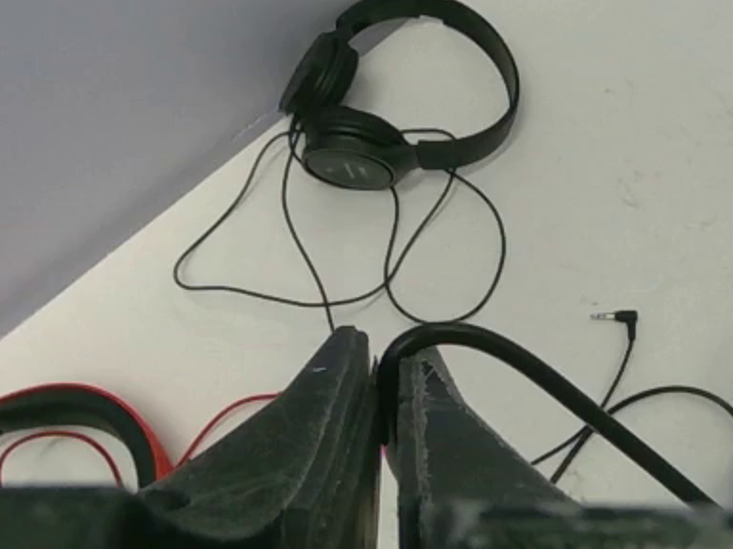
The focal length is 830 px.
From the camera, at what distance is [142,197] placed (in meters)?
0.611

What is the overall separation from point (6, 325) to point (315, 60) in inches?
11.39

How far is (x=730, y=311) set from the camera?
50.0 cm

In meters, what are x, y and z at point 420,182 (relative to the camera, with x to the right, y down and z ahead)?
(0.040, -0.066, 0.588)

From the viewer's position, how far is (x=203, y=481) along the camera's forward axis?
8.2cm

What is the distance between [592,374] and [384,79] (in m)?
0.282

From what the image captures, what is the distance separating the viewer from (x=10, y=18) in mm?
458

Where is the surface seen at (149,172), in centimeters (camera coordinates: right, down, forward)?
(-15.4, -7.4, 60.1)

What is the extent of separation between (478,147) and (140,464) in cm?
29.6

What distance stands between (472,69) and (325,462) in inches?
22.51

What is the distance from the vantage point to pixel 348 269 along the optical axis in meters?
0.567

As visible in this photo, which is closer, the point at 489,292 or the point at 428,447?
the point at 428,447

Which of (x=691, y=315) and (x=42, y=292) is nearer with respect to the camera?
(x=691, y=315)

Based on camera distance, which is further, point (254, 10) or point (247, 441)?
point (254, 10)

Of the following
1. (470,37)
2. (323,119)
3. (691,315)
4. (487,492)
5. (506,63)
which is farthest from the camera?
(470,37)

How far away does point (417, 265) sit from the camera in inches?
21.99

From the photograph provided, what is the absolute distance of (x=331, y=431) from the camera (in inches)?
3.82

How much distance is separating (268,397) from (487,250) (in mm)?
173

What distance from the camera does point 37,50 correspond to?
0.481m

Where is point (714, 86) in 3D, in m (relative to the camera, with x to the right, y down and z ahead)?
(0.252, -0.136, 0.578)

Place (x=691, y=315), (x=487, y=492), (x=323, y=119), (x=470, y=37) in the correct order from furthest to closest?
(x=470, y=37), (x=323, y=119), (x=691, y=315), (x=487, y=492)

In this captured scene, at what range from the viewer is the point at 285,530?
6.4 centimetres

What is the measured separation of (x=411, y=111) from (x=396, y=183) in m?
0.066
